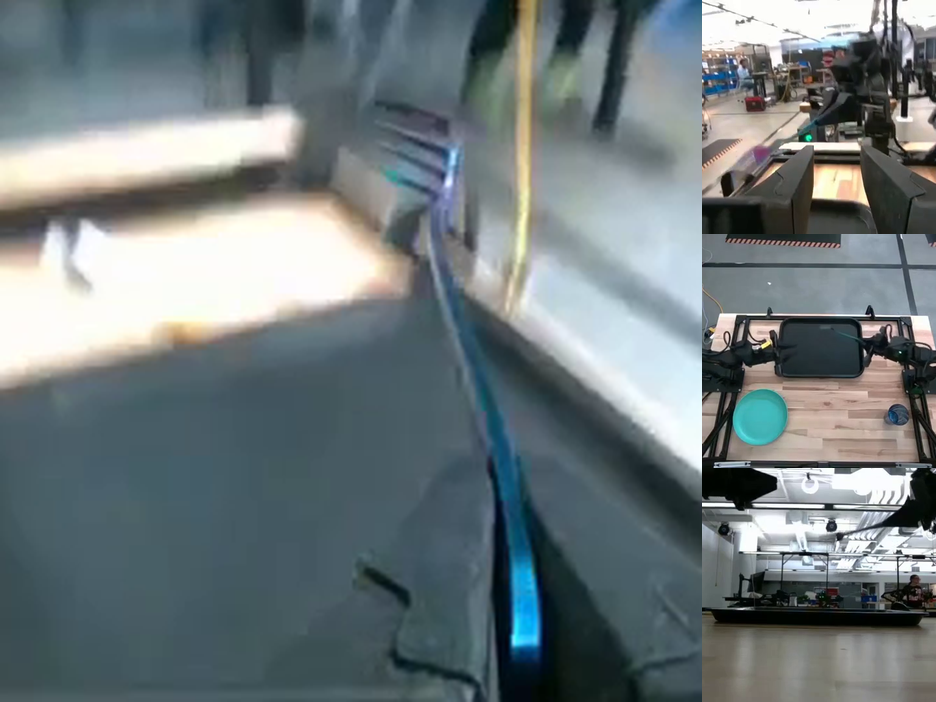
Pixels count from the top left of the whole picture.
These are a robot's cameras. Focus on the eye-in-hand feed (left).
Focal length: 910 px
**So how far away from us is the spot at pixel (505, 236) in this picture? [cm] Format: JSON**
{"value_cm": 267.5}

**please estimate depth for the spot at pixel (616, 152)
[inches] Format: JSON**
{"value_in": 130.5}

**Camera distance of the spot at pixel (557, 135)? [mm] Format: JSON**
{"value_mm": 3450}

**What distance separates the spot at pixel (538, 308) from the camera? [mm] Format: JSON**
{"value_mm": 2326}

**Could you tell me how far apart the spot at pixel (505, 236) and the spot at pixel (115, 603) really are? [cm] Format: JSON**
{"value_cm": 239.3}

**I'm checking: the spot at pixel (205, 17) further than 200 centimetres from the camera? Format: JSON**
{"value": true}

